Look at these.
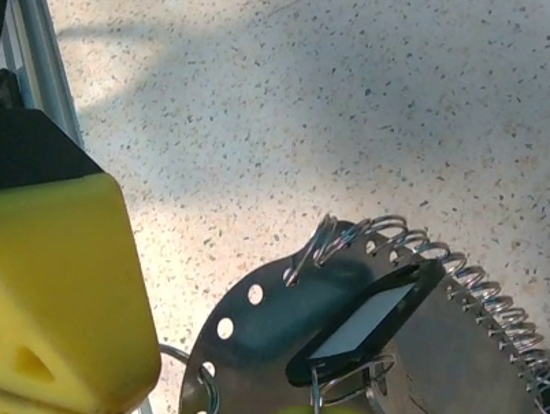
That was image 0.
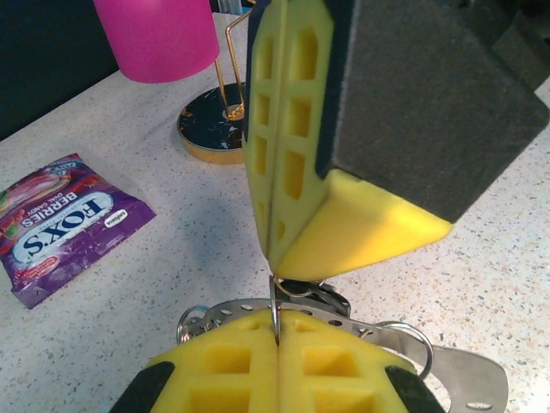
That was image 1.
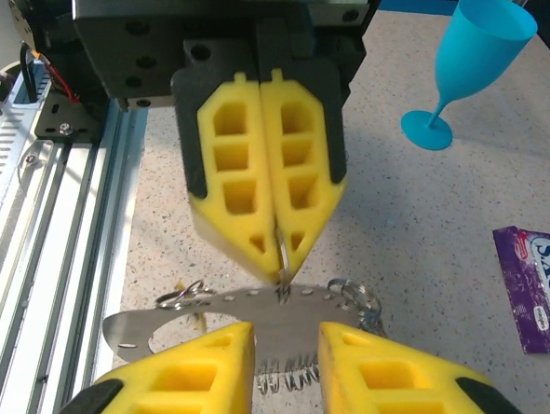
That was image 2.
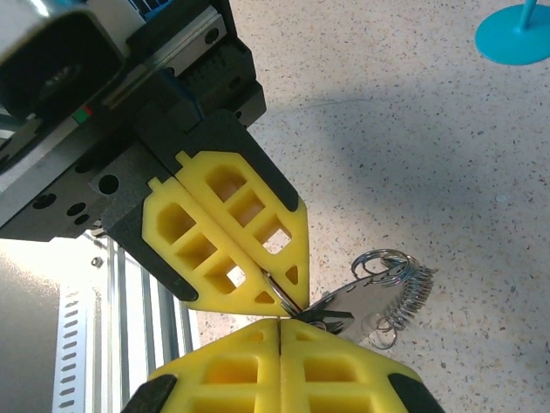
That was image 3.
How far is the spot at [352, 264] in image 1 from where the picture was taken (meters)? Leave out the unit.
0.079

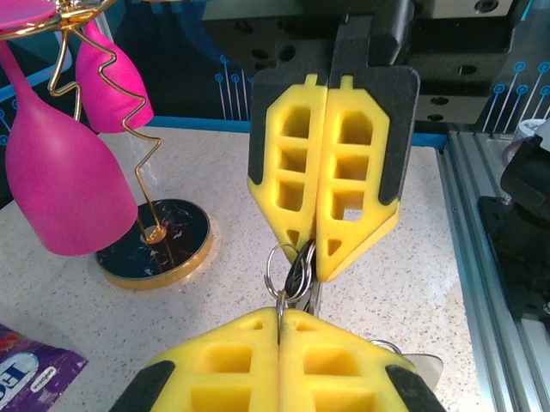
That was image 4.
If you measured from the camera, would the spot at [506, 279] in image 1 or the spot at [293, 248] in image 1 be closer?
spot at [293, 248] in image 1

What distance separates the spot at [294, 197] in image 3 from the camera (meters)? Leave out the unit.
0.112

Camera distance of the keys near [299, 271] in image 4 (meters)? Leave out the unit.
0.110

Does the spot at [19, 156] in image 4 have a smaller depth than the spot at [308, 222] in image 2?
no

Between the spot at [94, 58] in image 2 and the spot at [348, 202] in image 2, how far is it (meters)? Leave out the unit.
0.338

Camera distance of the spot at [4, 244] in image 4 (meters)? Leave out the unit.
0.488

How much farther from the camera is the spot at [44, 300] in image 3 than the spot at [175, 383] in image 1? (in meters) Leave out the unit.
0.329

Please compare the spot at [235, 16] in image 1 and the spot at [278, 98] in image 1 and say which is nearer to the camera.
spot at [278, 98] in image 1

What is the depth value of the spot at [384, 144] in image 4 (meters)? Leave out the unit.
0.098

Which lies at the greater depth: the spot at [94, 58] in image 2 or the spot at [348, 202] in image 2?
spot at [348, 202] in image 2

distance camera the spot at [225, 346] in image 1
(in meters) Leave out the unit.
0.072

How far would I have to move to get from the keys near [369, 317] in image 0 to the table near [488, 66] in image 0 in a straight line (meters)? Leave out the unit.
0.195

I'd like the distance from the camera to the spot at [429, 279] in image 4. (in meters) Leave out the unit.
0.398

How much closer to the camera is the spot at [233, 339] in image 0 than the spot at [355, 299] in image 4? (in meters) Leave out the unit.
0.266

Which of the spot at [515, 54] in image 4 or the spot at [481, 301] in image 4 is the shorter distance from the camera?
spot at [481, 301] in image 4

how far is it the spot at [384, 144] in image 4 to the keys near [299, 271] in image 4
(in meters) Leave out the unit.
0.048

